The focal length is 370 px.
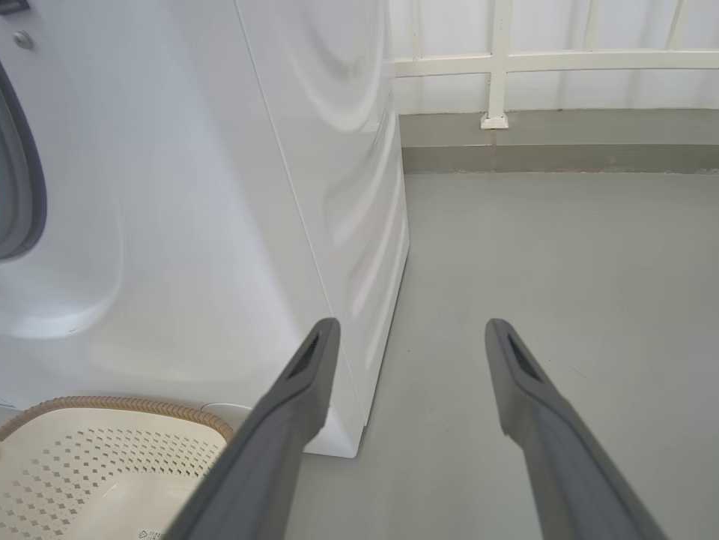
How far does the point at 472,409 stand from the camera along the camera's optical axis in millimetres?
422

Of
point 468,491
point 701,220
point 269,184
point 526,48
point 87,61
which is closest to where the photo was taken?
point 87,61

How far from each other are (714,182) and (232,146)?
919 millimetres

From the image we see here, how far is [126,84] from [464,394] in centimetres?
42.7

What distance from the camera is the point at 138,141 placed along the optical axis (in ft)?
0.57

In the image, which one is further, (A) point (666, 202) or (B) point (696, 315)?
(A) point (666, 202)

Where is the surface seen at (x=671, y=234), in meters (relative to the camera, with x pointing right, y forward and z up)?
(0.540, 0.574, 0.062)

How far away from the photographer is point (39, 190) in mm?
239

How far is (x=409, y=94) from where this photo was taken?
2.907ft

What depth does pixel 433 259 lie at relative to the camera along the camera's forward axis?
628 millimetres

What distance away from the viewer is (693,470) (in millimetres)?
326

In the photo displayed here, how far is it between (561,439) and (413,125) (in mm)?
944

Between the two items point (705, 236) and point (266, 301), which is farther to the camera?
point (705, 236)

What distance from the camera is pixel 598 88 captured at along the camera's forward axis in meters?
0.82

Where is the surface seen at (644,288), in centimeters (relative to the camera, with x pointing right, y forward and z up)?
(42.8, 50.5, -2.8)

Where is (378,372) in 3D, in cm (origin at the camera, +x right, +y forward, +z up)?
(2.3, 45.3, -12.7)

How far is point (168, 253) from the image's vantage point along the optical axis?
0.726ft

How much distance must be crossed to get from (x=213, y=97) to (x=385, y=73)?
0.32 metres

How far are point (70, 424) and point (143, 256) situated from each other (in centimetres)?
28.3

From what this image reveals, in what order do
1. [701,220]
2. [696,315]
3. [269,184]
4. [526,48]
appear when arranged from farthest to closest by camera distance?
[526,48] → [701,220] → [696,315] → [269,184]

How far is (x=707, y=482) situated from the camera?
31.5 cm

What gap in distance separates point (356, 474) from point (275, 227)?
12.20 inches

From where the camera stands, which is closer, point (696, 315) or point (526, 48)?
point (696, 315)
